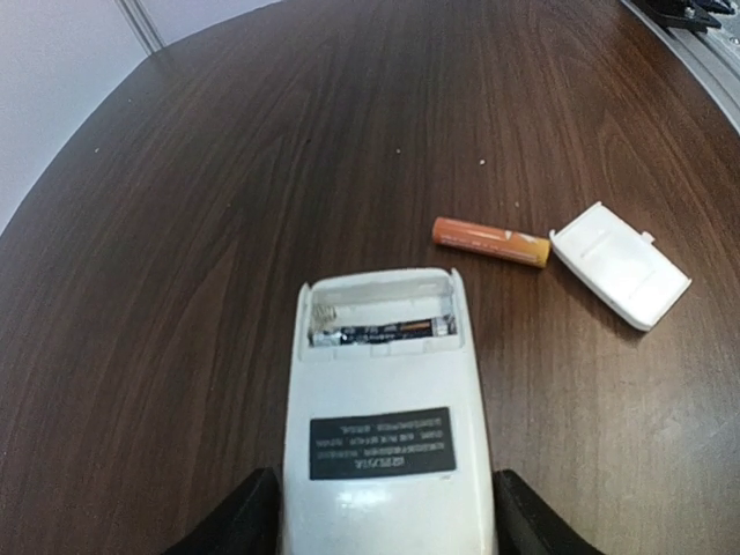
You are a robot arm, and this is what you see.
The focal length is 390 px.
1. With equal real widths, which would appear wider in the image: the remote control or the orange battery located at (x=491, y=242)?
the remote control
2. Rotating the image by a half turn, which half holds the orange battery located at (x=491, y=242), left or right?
left
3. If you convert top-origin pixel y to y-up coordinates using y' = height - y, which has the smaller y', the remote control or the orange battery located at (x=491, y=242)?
the remote control
